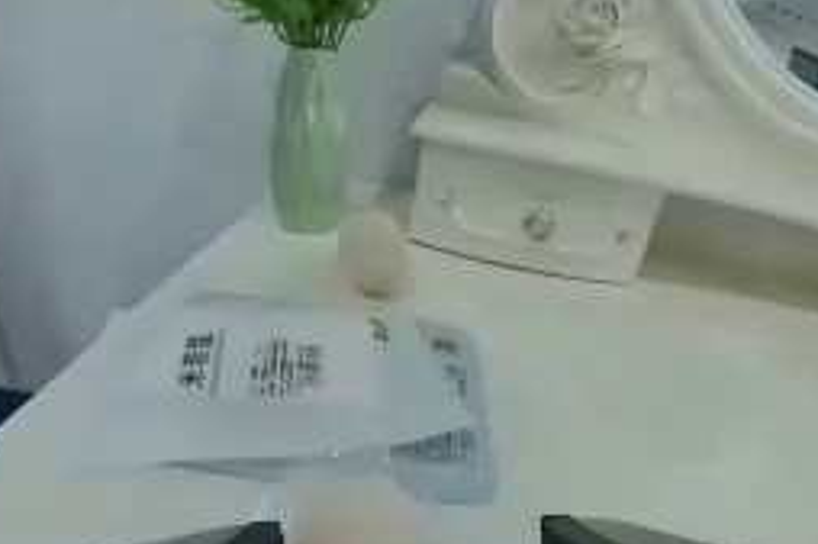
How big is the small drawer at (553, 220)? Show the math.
Real size ≈ 16.4 cm
Edges: (416, 193), (647, 239)
Size in the image = √((647 − 416)² + (239 − 193)²) = 236 px
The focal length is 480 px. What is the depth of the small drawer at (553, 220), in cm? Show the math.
Distance = focal length × real size / size in the image = 480 × 16.4 / 236 = 33.4 cm
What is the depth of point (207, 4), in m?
0.409
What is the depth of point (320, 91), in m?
0.288
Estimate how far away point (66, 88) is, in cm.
45.1
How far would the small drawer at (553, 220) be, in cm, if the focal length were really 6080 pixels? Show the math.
Distance = focal length × real size / size in the image = 6080 × 16.4 / 236 = 422.5 cm
